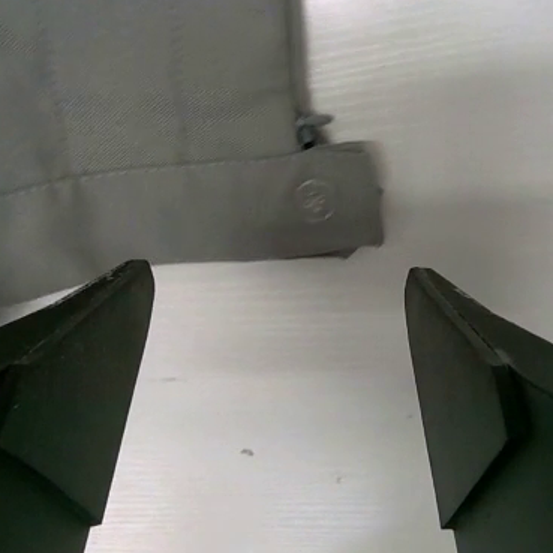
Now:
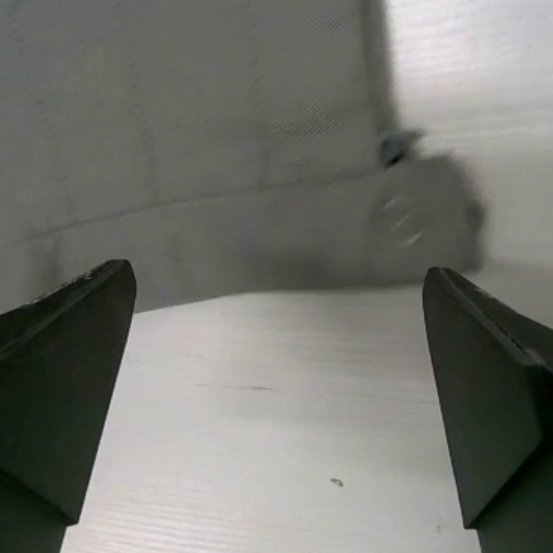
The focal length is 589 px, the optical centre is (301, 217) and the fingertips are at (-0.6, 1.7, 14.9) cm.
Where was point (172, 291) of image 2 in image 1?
[80, 264]
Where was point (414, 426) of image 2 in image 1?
[316, 393]
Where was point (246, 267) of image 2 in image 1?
[161, 240]
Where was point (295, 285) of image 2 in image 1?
[210, 257]
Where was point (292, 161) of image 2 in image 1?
[211, 140]
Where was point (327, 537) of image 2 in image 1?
[243, 499]
